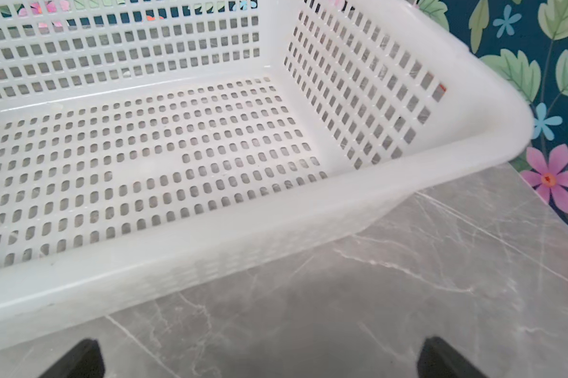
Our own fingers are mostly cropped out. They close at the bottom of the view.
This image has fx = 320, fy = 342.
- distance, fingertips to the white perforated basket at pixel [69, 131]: 24.2 centimetres
